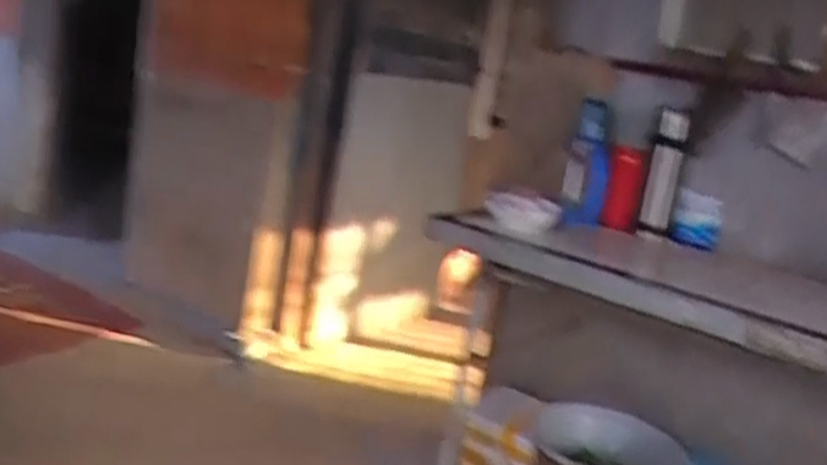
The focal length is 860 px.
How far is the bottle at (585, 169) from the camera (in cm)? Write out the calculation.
Endpoints: (600, 99), (577, 224)
True span ≈ 25.1 cm
Apparent span = √((600 − 577)² + (224 − 99)²) = 127 px
Depth = focal length × true span / apparent span = 860 × 25.1 / 127 = 170.0 cm
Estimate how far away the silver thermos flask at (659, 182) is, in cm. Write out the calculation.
Endpoints: (675, 110), (651, 239)
True span ≈ 26.8 cm
Apparent span = √((675 − 651)² + (239 − 110)²) = 131 px
Depth = focal length × true span / apparent span = 860 × 26.8 / 131 = 175.9 cm
